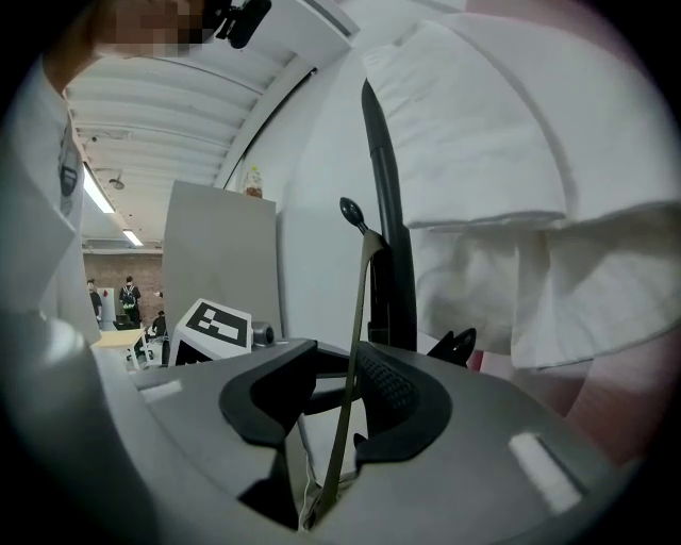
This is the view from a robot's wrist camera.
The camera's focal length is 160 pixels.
Q: Compute the depth of pixel (214, 247) in camera coordinates.
A: 20.6 cm
B: 4.5 cm
C: 9.7 cm
D: 43.9 cm
A: D
Q: Need depth of pixel (311, 169) from the camera.
A: 54.0 cm
B: 31.1 cm
A: A
Q: Give me the range from the camera to pixel (352, 231).
A: 42.8 cm
B: 78.9 cm
A: A
Q: how far away is pixel (314, 309) from pixel (326, 122)
A: 137.1 cm
B: 70.1 cm
A: B
Q: Give me the range from the camera to pixel (273, 323).
A: 37.3 cm
B: 58.2 cm
C: 90.8 cm
A: B
Q: Please tell me the depth of pixel (326, 122) as seen from the camera.
A: 23.6 cm
B: 49.5 cm
A: B
